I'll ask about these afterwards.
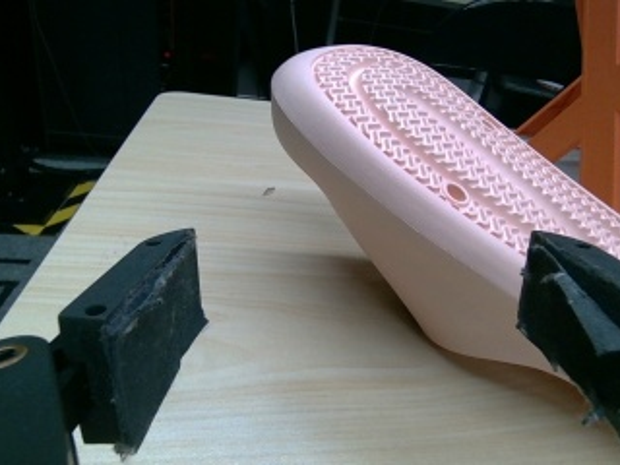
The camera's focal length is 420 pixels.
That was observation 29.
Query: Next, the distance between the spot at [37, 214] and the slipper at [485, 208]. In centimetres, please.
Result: 139.4 cm
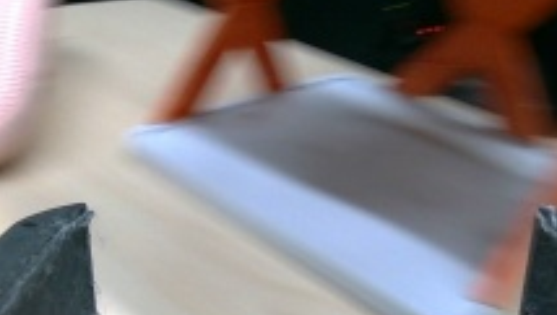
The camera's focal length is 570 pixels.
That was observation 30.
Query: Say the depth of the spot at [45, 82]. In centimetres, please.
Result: 45.9 cm
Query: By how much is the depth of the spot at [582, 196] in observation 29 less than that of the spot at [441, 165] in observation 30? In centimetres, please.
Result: 21.4 cm
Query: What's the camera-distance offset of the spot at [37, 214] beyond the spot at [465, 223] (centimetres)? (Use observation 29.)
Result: 111.0 cm
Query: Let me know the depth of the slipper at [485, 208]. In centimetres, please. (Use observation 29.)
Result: 14.8 cm
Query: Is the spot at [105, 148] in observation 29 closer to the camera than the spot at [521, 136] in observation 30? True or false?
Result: false
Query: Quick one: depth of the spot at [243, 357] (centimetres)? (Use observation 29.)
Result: 17.6 cm
